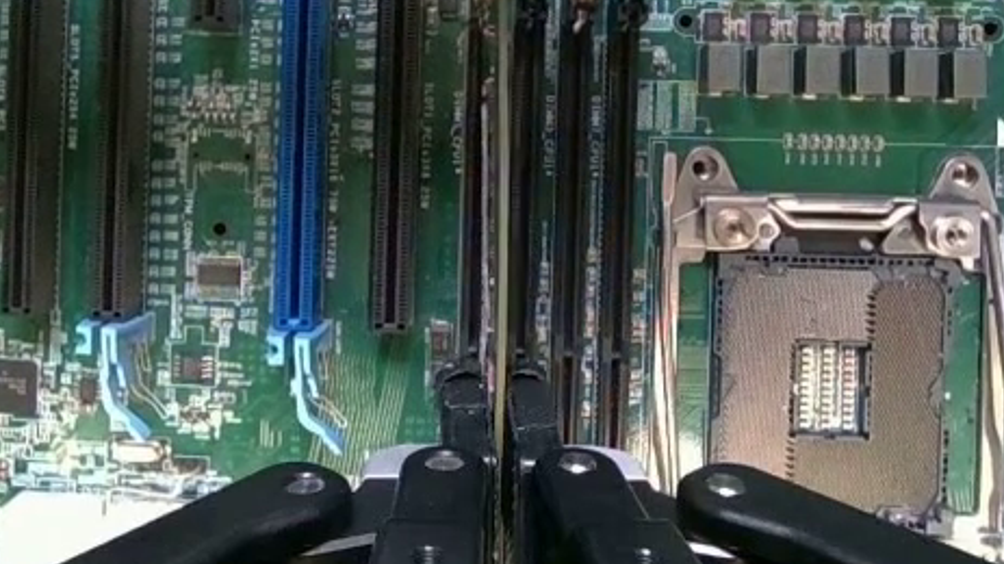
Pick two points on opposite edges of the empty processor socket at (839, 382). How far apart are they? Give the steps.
Physical size: about 4.8 cm
Edge pixels: (718, 377), (936, 387)
Apparent size = sqrt((936 - 718)^2 + (387 - 377)^2) = 218 px
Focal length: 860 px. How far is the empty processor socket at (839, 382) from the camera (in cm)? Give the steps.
Depth = focal length * physical size / apparent size = 860 * 4.8 / 218 = 18.9 cm
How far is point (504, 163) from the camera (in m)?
0.185
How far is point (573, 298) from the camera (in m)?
0.188
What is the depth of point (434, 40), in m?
0.193
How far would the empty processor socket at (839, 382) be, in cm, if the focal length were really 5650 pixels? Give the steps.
Depth = focal length * physical size / apparent size = 5650 * 4.8 / 218 = 124.4 cm
